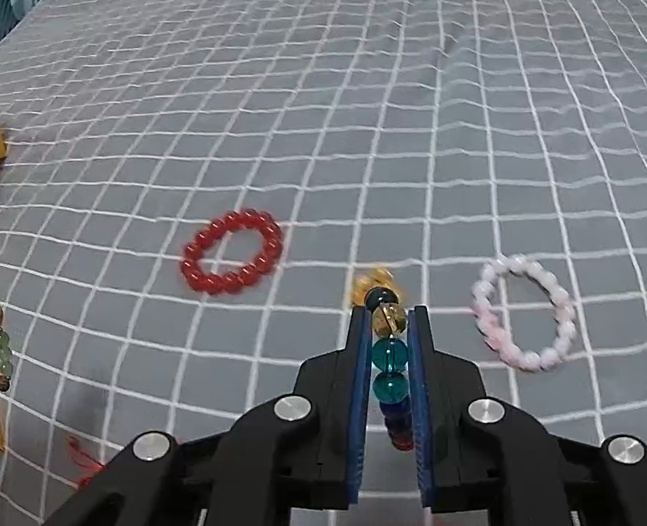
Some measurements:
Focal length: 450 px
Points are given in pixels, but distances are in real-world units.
the spot at pixel column 185, row 114 to the spot at pixel column 178, row 516 straight line: 0.454 metres
sensor-to-spot at pixel column 72, row 387 distance: 0.276 metres
distance camera to the spot at pixel column 54, row 264: 0.344 metres
camera range to the spot at pixel column 576, row 310: 0.249 metres
the spot at pixel column 340, row 31 camera range: 0.518 metres
camera-to-spot at pixel column 178, row 516 distance: 0.063 metres
dist the spot at pixel column 340, row 31 to the spot at pixel column 54, row 264: 0.427 metres
